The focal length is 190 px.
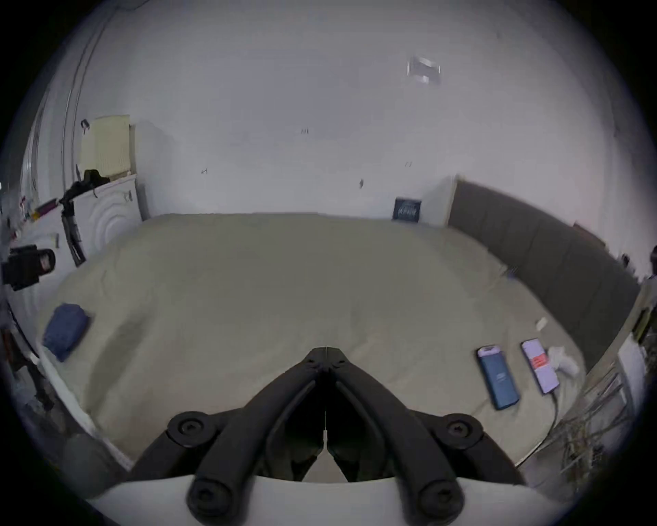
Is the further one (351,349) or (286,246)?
(286,246)

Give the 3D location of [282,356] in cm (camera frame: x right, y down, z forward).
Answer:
(-7.9, 16.0, 30.6)

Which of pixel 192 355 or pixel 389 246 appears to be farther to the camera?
pixel 389 246

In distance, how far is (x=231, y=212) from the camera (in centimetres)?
112.8

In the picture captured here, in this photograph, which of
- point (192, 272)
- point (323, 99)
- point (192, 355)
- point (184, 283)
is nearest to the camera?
point (192, 355)

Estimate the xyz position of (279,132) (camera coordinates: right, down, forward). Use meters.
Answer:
(-0.276, -0.728, 0.904)

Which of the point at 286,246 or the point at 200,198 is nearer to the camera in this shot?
the point at 286,246

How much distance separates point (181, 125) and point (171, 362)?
4.541ft

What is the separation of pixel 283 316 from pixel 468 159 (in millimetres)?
1406

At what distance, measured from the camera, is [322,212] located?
1.144 metres

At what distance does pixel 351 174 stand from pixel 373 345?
0.961 metres

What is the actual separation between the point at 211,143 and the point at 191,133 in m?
0.186

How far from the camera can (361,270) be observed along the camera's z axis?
22.16 inches

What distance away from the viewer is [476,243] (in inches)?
29.99

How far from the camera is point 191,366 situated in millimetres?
252

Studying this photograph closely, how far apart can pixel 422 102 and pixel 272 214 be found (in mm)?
1132

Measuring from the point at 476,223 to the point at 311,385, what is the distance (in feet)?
3.519

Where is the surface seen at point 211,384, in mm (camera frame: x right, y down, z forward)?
(-186, 193, 235)

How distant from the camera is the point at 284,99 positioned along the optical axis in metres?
0.803

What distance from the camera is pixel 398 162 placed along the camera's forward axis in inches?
39.10

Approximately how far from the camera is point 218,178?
3.331 feet

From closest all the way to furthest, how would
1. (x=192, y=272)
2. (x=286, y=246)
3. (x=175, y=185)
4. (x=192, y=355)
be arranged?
1. (x=192, y=355)
2. (x=192, y=272)
3. (x=286, y=246)
4. (x=175, y=185)

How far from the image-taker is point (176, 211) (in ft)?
3.610
